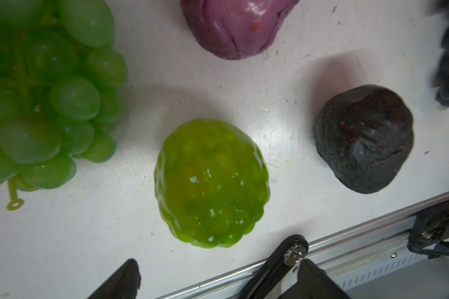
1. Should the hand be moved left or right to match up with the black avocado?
Right
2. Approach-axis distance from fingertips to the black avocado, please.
5.3 cm
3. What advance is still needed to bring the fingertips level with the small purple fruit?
3.6 cm
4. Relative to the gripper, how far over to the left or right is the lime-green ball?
Left 0.2 cm
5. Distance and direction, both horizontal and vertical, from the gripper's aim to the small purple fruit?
Right 0.9 cm / up 10.2 cm
